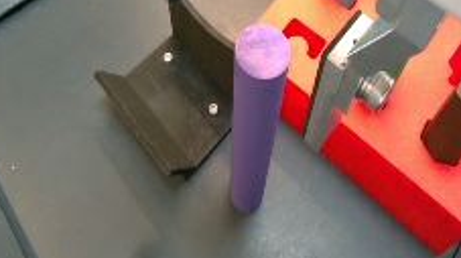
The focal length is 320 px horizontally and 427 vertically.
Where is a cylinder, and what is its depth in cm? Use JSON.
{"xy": [262, 53], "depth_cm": 17.9}
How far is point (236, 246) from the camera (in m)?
0.282
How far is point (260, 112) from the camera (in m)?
0.192
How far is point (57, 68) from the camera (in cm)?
36.7
